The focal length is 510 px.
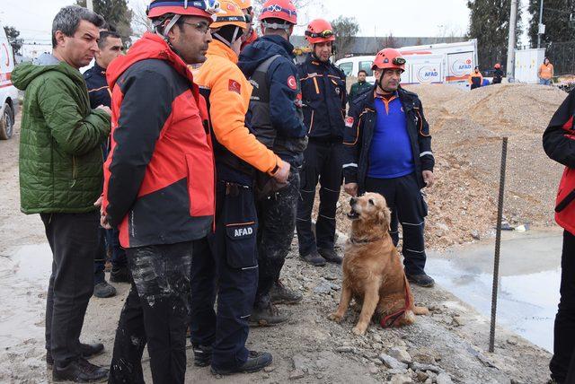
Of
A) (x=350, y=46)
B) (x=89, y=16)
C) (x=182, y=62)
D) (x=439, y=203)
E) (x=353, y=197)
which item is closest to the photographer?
(x=182, y=62)

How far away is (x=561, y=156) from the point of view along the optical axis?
3.38m

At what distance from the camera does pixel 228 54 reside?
10.8ft

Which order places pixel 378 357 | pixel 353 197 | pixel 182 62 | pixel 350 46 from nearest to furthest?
pixel 182 62 → pixel 378 357 → pixel 353 197 → pixel 350 46

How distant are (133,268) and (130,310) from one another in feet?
1.16

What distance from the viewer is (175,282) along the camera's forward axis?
2539 millimetres

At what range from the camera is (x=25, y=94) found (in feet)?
10.1

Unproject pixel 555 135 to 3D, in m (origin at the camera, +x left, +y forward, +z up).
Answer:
(-1.86, 3.50, 0.39)

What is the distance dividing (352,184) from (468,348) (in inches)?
79.3

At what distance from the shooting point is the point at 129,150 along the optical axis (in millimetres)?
2256

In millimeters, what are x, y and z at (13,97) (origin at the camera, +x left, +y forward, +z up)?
(7835, 14422, 2706)

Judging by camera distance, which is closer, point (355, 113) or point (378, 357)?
point (378, 357)

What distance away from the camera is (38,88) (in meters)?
2.98

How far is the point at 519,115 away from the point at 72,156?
15754 millimetres

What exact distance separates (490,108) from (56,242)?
16528 mm

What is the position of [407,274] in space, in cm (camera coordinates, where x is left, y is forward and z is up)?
(-139, 585, -96)

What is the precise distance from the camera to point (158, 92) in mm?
2291

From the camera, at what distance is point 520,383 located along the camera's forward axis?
3.97 metres

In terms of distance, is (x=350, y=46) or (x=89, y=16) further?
(x=350, y=46)

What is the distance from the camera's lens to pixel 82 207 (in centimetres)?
310

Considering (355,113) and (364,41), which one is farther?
(364,41)

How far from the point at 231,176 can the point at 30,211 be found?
1248 millimetres

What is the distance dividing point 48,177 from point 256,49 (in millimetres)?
1772
